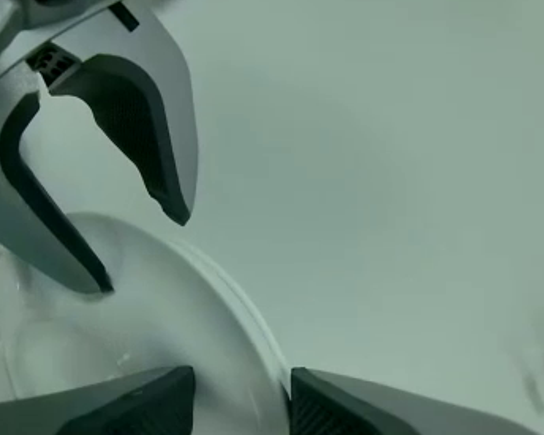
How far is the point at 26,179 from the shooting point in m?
0.064

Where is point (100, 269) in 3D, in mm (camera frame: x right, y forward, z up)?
(-82, 95, -23)

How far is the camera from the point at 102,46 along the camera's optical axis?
0.062 meters

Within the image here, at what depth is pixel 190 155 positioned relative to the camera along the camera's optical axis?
0.118 meters

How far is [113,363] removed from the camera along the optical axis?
3.62 inches

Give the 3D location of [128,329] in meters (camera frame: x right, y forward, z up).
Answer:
(-0.070, 0.096, -0.054)

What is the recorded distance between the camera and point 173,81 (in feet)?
0.308

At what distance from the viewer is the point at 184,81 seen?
10.0 centimetres

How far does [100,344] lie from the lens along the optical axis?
3.68 inches

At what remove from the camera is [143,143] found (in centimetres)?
10.6

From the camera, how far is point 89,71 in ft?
0.224

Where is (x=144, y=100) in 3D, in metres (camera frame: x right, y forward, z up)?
(-0.052, 0.089, 0.051)
